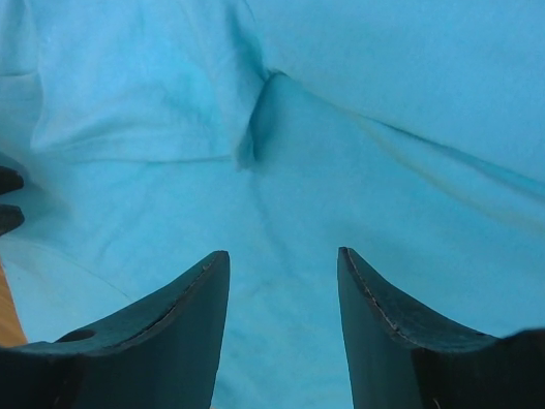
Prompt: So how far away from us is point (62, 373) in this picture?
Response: 4.8 cm

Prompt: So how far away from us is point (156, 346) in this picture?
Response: 7.6 cm

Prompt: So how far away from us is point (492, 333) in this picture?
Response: 21.3 cm

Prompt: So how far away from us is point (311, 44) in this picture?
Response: 20.7 cm

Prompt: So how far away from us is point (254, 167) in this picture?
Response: 24.0 cm

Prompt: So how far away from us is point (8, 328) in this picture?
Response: 35.4 cm

